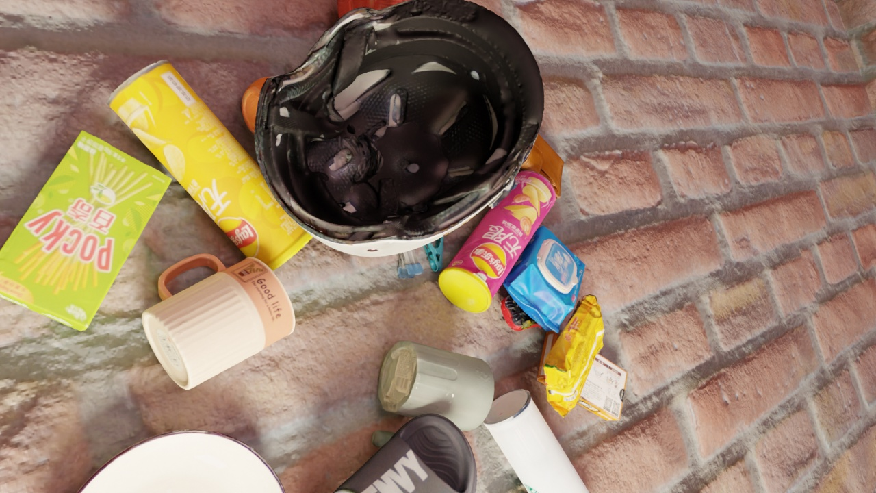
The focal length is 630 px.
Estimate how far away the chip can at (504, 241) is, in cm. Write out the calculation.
Edges: (538, 173), (454, 305)
True size parallel to the image plane ≈ 20.4 cm
Apparent size = √((538 - 454)² + (305 - 173)²) = 156 px
Depth = focal length × true size / apparent size = 630 × 20.4 / 156 = 82.4 cm
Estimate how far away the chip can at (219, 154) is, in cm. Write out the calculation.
Edges: (131, 76), (293, 256)
True size parallel to the image plane ≈ 23.3 cm
Apparent size = √((293 - 131)² + (256 - 76)²) = 242 px
Depth = focal length × true size / apparent size = 630 × 23.3 / 242 = 60.7 cm
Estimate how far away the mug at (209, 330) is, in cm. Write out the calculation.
Edges: (149, 344), (276, 275)
True size parallel to the image plane ≈ 13.2 cm
Apparent size = √((276 - 149)² + (344 - 275)²) = 145 px
Depth = focal length × true size / apparent size = 630 × 13.2 / 145 = 57.4 cm
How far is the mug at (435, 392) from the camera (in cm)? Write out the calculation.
Edges: (379, 372), (493, 400)
True size parallel to the image plane ≈ 13.0 cm
Apparent size = √((493 - 379)² + (400 - 372)²) = 117 px
Depth = focal length × true size / apparent size = 630 × 13.0 / 117 = 70.0 cm
